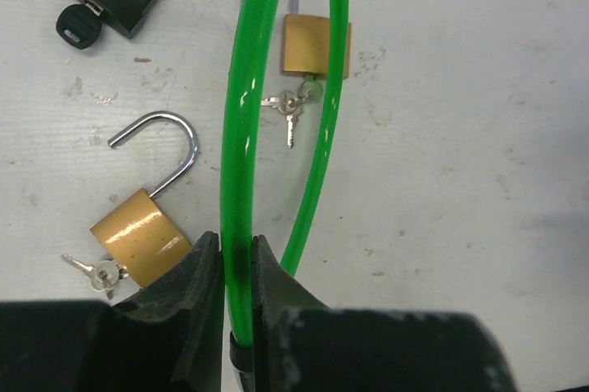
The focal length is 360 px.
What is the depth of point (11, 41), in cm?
25.4
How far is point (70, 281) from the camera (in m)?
0.278
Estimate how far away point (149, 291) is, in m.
0.086
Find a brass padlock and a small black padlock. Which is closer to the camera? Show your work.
Brass padlock: pixel (146, 244), depth ≈ 27.1 cm
Small black padlock: pixel (83, 16), depth ≈ 24.4 cm
Comparison: 24.4 < 27.1
Closer to the camera: small black padlock
